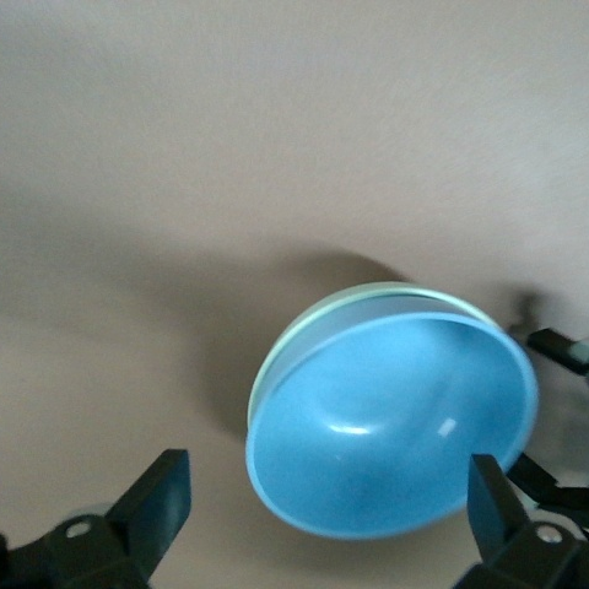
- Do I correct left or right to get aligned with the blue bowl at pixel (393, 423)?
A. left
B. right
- B. right
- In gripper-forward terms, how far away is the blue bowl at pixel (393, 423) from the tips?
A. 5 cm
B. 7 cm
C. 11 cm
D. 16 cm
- C. 11 cm
